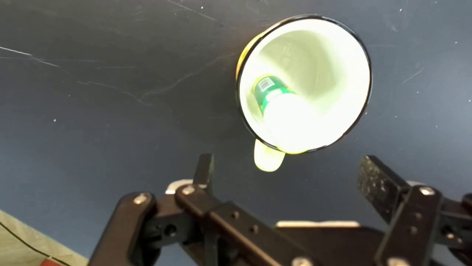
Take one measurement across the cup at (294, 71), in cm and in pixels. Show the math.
Real span ~ 9.3 cm
Edges: (273, 25), (328, 145)
Apparent span = sqrt((328 - 273)**2 + (145 - 25)**2) = 132 px
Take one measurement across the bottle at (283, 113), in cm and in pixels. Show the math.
Real span ~ 3.0 cm
Edges: (264, 122), (307, 103)
Apparent span = sqrt((307 - 264)**2 + (122 - 103)**2) = 47 px
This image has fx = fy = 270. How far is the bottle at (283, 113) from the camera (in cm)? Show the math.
Depth = focal length * real span / apparent span = 270 * 3.0 / 47 = 17.2 cm
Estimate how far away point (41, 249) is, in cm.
122.0
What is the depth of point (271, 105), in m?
0.18
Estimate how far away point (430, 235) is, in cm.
8.3
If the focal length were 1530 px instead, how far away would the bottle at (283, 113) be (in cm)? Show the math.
Depth = focal length * real span / apparent span = 1530 * 3.0 / 47 = 97.7 cm
